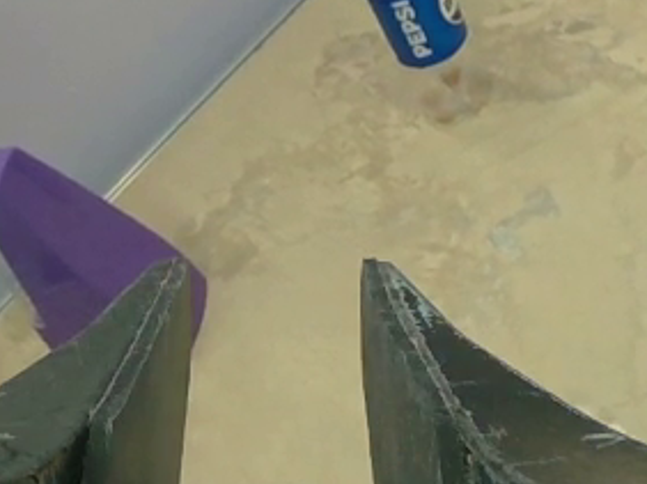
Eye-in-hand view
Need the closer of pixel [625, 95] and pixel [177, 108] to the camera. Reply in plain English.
Should be pixel [625, 95].
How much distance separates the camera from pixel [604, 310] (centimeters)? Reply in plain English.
About 56.0 cm from the camera.
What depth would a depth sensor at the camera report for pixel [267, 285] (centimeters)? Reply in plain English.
Roughly 68.5 cm from the viewpoint.
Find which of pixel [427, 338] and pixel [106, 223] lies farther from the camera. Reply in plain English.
Pixel [106, 223], it's more distant.
